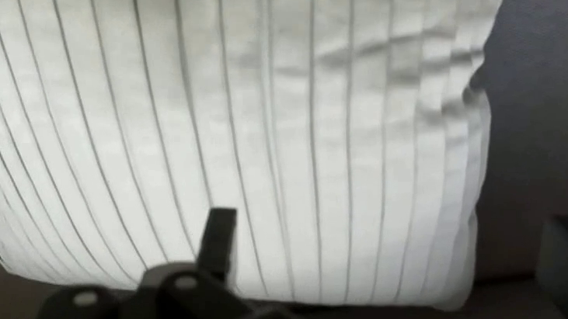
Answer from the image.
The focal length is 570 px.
Depth estimate for the pillow at pixel [267, 93], please.
A: 38.3 centimeters B: 26.0 centimeters
=> B
What's the depth to point [497, 306]?
A: 40.7 centimeters B: 19.1 centimeters C: 27.9 centimeters
=> A
Find the depth of point [74, 278].
A: 34.8 centimeters B: 68.8 centimeters
=> A
In the actual world, point [409, 67] is how far from the pillow at pixel [267, 93]?
A: 0.7 centimeters B: 6.4 centimeters C: 1.5 centimeters D: 3.1 centimeters
=> B
